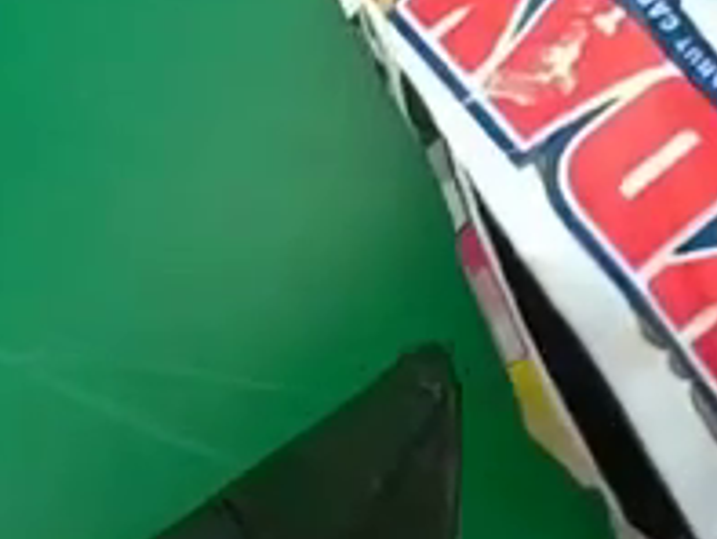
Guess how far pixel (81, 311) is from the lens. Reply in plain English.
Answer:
Maybe 5.3 inches.
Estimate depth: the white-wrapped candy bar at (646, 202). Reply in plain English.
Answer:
The depth is 3.9 inches.
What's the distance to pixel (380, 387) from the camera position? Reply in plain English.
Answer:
Somewhere near 3.8 inches.
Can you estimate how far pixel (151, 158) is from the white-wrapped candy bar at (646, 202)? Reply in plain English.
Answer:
I'd say 2.3 inches.
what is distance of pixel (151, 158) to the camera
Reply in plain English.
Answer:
Roughly 5.3 inches from the viewpoint.
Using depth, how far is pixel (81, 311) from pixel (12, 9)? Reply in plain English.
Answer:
Roughly 1.3 inches.
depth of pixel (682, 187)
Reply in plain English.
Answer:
The depth is 3.9 inches.
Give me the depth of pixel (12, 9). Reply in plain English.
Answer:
Roughly 5.3 inches.
